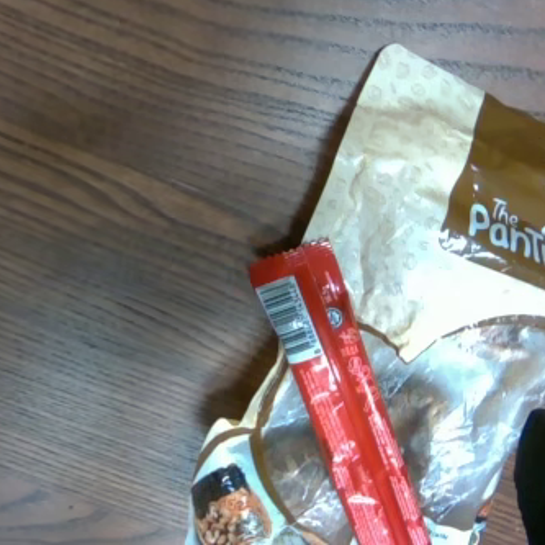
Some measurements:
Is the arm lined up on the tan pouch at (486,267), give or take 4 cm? nope
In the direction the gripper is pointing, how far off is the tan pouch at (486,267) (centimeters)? 10.0 cm
